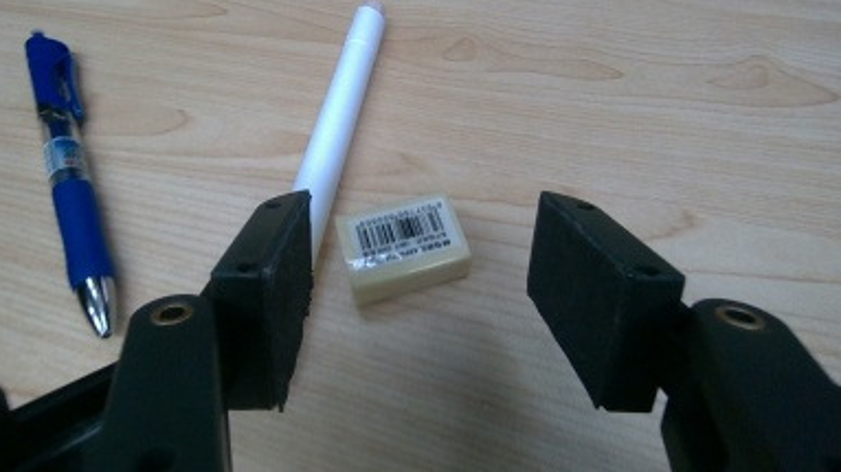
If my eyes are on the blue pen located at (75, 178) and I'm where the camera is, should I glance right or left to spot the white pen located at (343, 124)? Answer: right
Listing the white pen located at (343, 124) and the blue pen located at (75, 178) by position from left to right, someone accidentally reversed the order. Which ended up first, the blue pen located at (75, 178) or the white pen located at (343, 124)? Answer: the white pen
